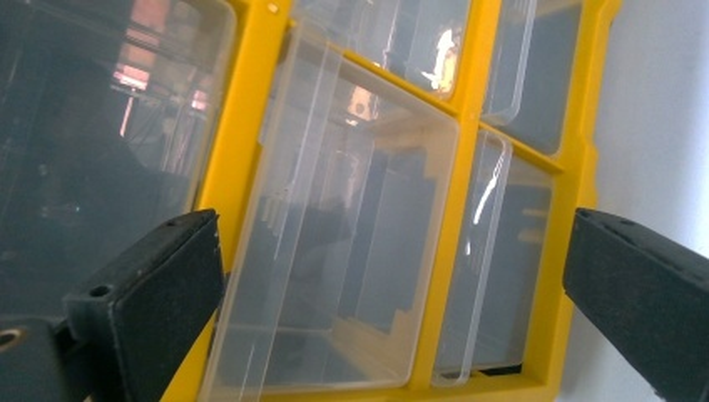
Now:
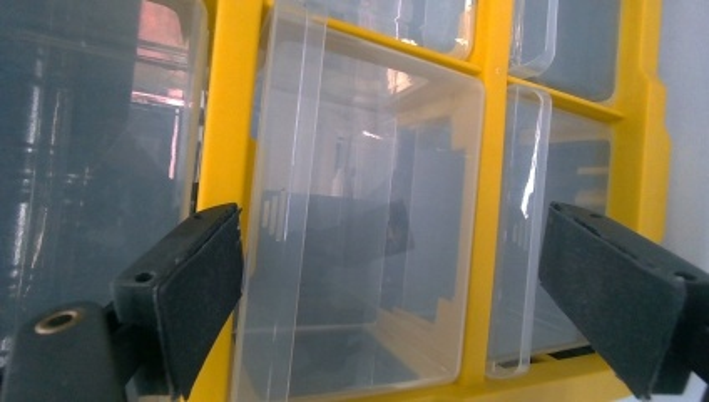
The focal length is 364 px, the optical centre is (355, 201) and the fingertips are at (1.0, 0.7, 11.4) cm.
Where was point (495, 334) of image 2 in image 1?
[442, 348]
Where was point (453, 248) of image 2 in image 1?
[416, 266]
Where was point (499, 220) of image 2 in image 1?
[458, 245]
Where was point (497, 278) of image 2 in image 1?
[450, 297]
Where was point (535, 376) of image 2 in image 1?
[470, 387]
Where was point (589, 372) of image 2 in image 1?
[514, 388]
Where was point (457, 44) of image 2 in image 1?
[439, 85]
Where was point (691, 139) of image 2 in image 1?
[612, 198]
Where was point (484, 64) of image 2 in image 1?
[461, 108]
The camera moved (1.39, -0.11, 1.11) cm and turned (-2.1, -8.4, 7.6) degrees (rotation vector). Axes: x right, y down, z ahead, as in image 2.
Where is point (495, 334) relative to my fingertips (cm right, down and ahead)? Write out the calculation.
Match in image 1: (442, 348)
Lens distortion: small
Without the rotation = (442, 348) rotated by (2.1, 8.4, -7.6) degrees = (518, 323)
Disparity in x = 518 - 495 = 23 px
Pixels from centre = 518 - 355 = 163 px
Depth = (focal length * move right - pixels from centre * move ahead) / disparity = (364 * 1.39 - 163 * 1.11) / 23 = (505.96 - 180.93) / 23 = 325.03 / 23 = 14.1 cm
Right of the camera = (x - centre x) * depth / focal length = (495 - 355) * 14.1 / 364 = 5.4 cm
Down from the camera = (y - centre y) * depth / focal length = (334 - 201) * 14.1 / 364 = 5.2 cm
From the fingertips = (right, down, depth) - fingertips = (5.4, 5.2, 14.1) - (1.0, 0.7, 11.4) = (4.4, 4.5, 2.7) cm
Between the fingers? no
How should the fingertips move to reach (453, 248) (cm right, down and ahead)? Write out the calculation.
Match in image 1: (416, 266)
Lens distortion: small
Without the rotation = (416, 266) rotated by (2.1, 8.4, -7.6) degrees = (480, 242)
Disparity in x = 480 - 453 = 27 px
Pixels from centre = 480 - 355 = 125 px
Depth = (focal length * move right - pixels from centre * move ahead) / disparity = (364 * 1.39 - 125 * 1.11) / 27 = (505.96 - 138.75) / 27 = 367.21 / 27 = 13.6 cm
Right of the camera = (x - centre x) * depth / focal length = (453 - 355) * 13.6 / 364 = 3.7 cm
Down from the camera = (y - centre y) * depth / focal length = (248 - 201) * 13.6 / 364 = 1.8 cm
From the fingertips = (right, down, depth) - fingertips = (3.7, 1.8, 13.6) - (1.0, 0.7, 11.4) = (2.7, 1.1, 2.2) cm
Between the fingers? no
